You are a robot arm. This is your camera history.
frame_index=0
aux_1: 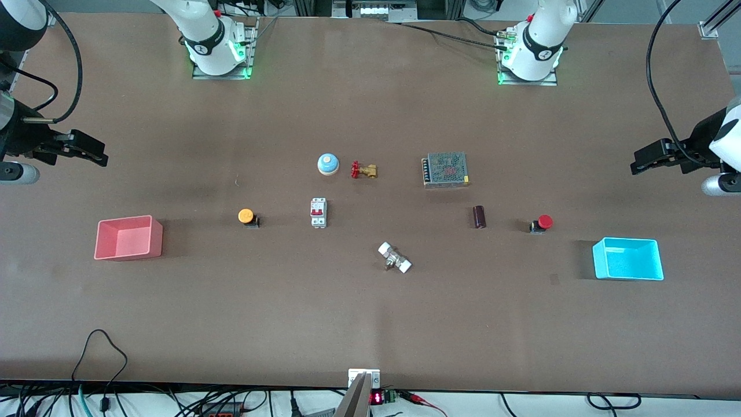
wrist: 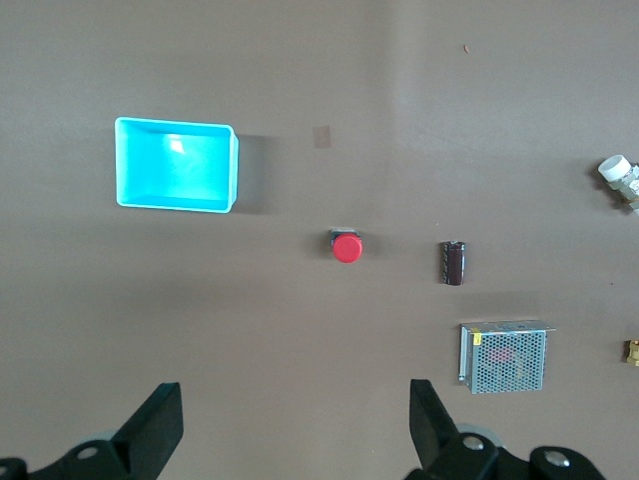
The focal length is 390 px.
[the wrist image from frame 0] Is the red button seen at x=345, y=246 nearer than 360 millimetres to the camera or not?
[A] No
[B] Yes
[A]
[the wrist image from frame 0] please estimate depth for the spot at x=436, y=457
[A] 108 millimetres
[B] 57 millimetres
[A]
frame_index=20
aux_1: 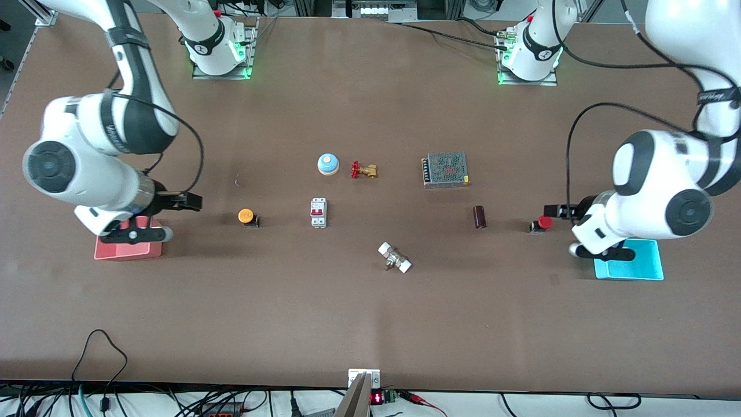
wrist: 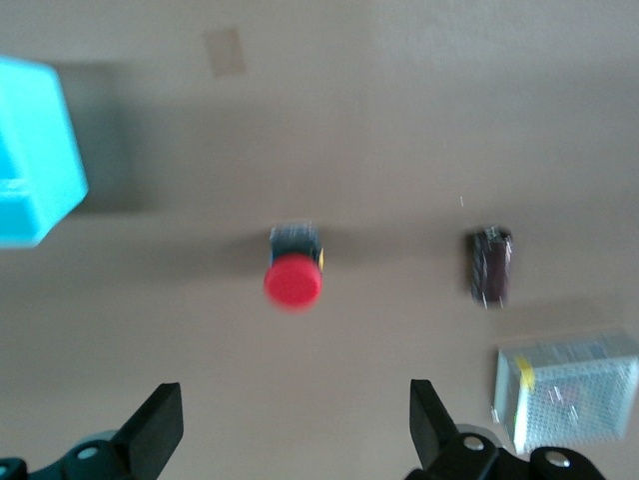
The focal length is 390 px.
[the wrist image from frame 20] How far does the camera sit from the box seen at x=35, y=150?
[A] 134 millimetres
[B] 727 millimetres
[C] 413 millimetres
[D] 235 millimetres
[D]
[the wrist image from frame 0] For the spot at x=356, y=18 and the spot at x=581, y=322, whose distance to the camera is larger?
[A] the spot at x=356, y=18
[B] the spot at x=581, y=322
[B]
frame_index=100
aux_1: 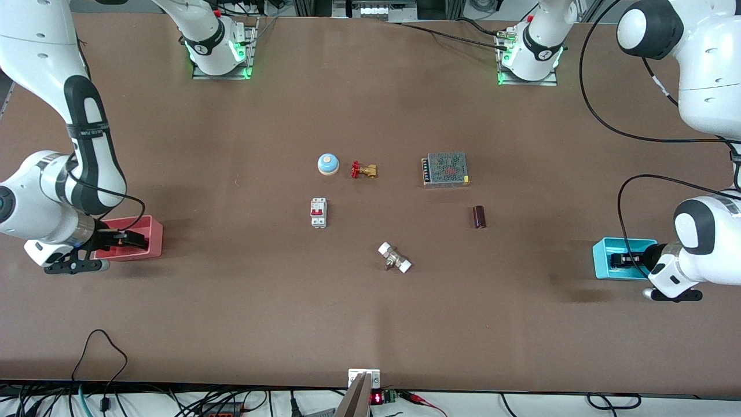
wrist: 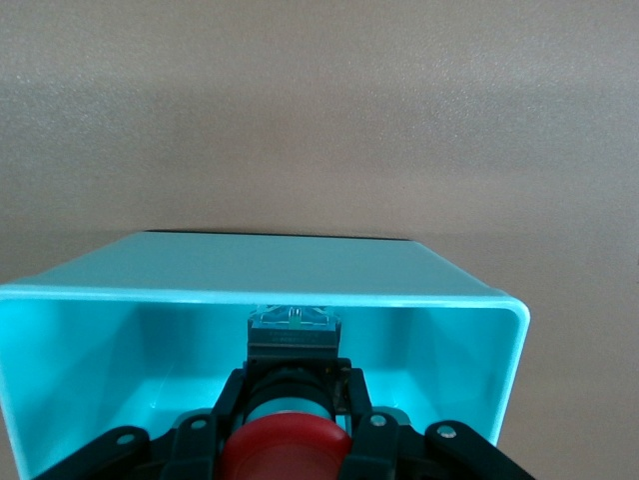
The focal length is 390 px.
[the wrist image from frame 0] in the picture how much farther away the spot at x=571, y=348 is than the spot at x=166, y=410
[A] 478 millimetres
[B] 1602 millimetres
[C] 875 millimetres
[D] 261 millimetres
[A]
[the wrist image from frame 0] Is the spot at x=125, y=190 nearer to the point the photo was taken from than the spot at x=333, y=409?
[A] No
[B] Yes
[B]
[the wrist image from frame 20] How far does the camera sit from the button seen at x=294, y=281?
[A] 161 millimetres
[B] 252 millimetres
[B]
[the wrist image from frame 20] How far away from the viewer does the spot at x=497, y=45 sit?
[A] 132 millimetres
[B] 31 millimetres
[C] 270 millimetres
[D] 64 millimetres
[C]
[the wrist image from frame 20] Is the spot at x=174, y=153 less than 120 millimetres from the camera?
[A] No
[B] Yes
[A]
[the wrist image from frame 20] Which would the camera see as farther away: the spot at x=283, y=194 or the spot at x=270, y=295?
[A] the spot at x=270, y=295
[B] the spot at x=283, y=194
[B]
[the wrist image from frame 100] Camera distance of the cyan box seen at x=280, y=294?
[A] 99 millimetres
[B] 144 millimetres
[A]
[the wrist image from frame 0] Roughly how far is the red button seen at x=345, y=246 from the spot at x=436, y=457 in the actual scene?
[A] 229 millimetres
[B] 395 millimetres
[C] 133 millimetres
[B]
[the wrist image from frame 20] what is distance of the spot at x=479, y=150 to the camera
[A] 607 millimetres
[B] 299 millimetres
[B]
